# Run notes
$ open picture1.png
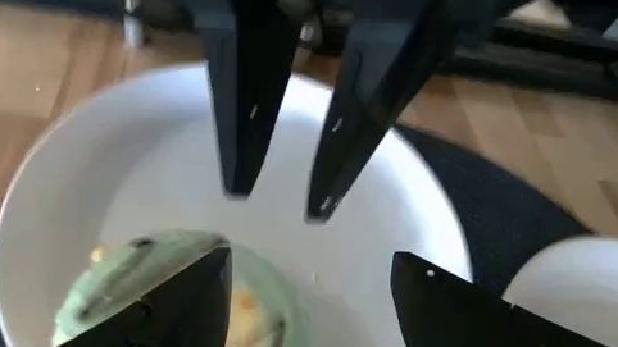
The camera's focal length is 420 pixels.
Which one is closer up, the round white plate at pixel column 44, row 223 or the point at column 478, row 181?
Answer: the round white plate at pixel column 44, row 223
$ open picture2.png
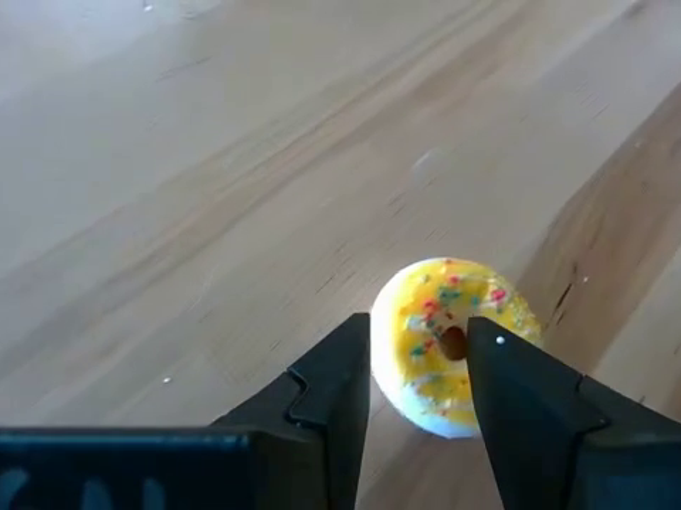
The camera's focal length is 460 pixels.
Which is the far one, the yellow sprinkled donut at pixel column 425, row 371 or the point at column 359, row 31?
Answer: the point at column 359, row 31
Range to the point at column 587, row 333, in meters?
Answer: 0.147 m
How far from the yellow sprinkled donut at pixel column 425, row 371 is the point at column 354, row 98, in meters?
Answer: 0.098 m
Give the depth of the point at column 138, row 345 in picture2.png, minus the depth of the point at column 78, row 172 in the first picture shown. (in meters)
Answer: -0.045 m
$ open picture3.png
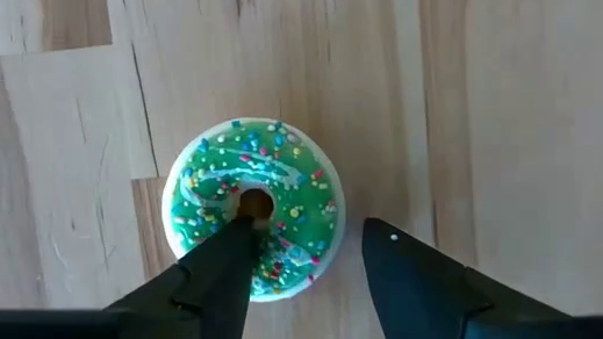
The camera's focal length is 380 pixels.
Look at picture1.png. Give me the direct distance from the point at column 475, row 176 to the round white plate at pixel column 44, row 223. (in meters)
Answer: 0.227 m
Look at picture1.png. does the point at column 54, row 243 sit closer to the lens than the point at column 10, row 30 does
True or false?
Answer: true
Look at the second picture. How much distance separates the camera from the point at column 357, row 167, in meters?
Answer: 0.152 m
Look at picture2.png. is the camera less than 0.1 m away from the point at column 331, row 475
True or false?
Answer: true
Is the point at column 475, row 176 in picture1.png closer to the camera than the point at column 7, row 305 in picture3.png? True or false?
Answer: false
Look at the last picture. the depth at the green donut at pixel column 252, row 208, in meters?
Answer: 0.093 m
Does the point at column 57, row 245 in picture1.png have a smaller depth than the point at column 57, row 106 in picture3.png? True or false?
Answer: false
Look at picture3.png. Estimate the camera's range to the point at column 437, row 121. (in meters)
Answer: 0.109 m
